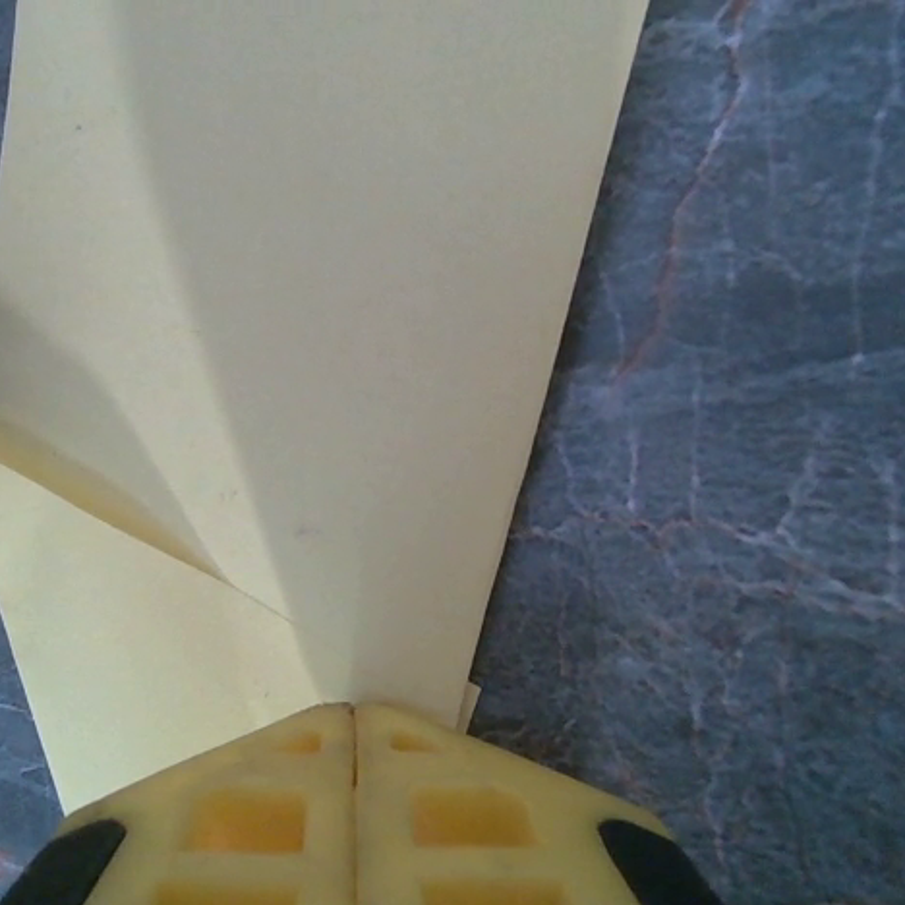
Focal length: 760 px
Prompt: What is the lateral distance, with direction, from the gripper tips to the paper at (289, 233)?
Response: left by 0.9cm

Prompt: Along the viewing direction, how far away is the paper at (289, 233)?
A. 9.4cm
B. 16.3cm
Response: A

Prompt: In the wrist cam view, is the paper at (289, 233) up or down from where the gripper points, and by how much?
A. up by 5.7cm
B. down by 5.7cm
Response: A

